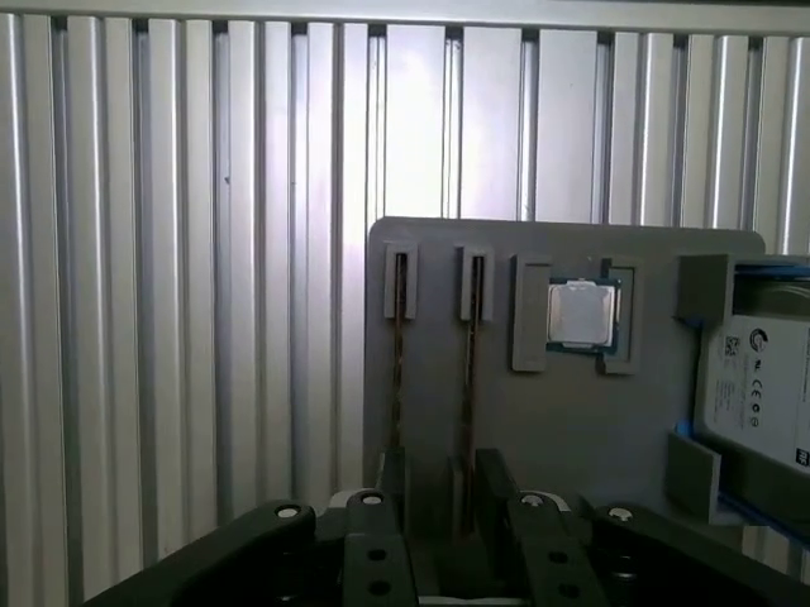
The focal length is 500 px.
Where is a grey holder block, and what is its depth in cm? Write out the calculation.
Location: (533, 268)
Opposite edges: (528, 372), (532, 254)
Size in the image = sqrt((532 - 528)**2 + (372 - 254)**2) = 118 px
Physical size ~ 5.8 cm
Distance from the camera = focal length * physical size / size in the image = 500 * 5.8 / 118 = 24.6 cm
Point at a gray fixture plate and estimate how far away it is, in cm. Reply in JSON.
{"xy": [577, 430], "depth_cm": 26.0}
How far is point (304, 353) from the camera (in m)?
0.261
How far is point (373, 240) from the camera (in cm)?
25.2
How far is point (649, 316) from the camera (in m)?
0.257
